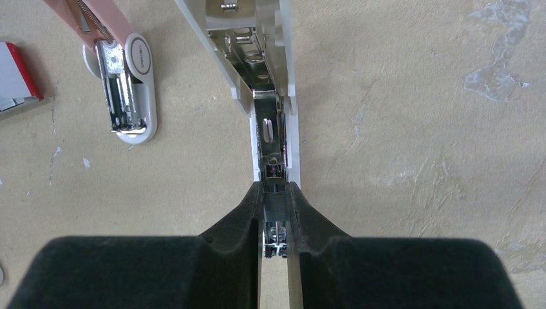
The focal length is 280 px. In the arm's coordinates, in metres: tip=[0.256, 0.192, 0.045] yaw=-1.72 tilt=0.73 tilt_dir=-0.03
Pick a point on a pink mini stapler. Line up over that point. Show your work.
Pink mini stapler: at (116, 48)
Going straight down, the gripper lands at: (281, 172)
Offset right in the image: about -0.091 m
Offset up in the image: about 0.075 m
Image right, in the arm's axes = (cos(yaw), sin(yaw)) = (cos(-1.72), sin(-1.72)) = (-0.149, -0.989)
Image up, in the arm's axes = (-sin(yaw), cos(yaw)) = (0.989, -0.149)
Move = offset right * image right + offset up * image up = -0.091 * (-0.149, -0.989) + 0.075 * (0.989, -0.149) = (0.088, 0.079) m
New position = tip + move = (0.256, 0.192) + (0.088, 0.079) = (0.344, 0.271) m
Length of the move = sqrt(0.088^2 + 0.079^2) = 0.118 m
Lined up to begin with (within 0.02 m)? 0.118 >= 0.02, so no
